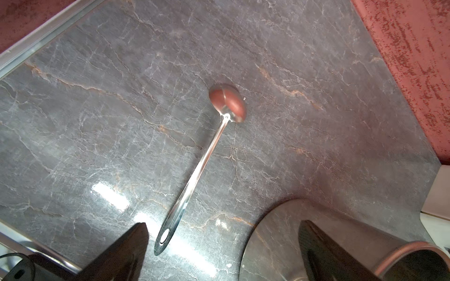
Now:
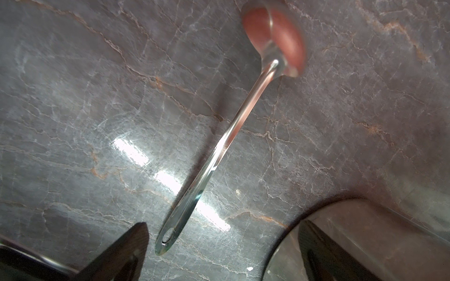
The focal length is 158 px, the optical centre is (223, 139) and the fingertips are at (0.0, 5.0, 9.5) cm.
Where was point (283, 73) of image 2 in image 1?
[233, 121]
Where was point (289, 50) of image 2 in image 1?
[235, 109]
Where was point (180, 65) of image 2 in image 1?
[175, 118]
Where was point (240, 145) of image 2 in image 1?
[214, 165]
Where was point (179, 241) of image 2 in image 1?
[173, 241]
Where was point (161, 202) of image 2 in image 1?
[160, 209]
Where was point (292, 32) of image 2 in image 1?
[236, 100]
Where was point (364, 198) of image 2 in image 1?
[304, 198]
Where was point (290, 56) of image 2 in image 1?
[236, 112]
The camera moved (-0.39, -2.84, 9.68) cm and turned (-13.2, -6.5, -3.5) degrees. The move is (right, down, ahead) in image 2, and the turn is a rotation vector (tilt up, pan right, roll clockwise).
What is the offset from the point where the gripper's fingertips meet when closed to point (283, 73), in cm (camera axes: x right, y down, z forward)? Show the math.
Same point in image 1: (233, 121)
Lens distortion: small
With the camera's turn undone = (233, 121) rotated by (13.2, 6.5, 3.5) degrees = (255, 83)
Shift in x = 255 - 283 = -28 px
Pixels from centre = 255 - 223 = 32 px
Depth = (focal length * move right - pixels from centre * move ahead) / shift = (158 * (-0.39) - 32 * 9.68) / (-28) = (-61.62 - 309.76) / (-28) = -371.38 / (-28) = 13.3 cm
Right of the camera: about 5.0 cm
Down from the camera: about -5.2 cm
Offset = (right, down, depth) - fingertips = (5.0, -5.2, 13.3) - (0.0, 5.0, 9.5) = (5.0, -10.2, 3.8) cm
Between the fingers? no
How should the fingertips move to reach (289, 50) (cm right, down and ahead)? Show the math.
Same point in image 1: (235, 109)
Lens distortion: small
With the camera's turn undone = (235, 109) rotated by (13.2, 6.5, 3.5) degrees = (258, 69)
Shift in x = 258 - 289 = -31 px
Pixels from centre = 258 - 223 = 35 px
Depth = (focal length * move right - pixels from centre * move ahead) / shift = (158 * (-0.39) - 35 * 9.68) / (-31) = (-61.62 - 338.8) / (-31) = -400.42 / (-31) = 12.9 cm
Right of the camera: about 5.4 cm
Down from the camera: about -6.8 cm
Offset = (right, down, depth) - fingertips = (5.4, -6.8, 12.9) - (0.0, 5.0, 9.5) = (5.4, -11.8, 3.4) cm
Between the fingers? no
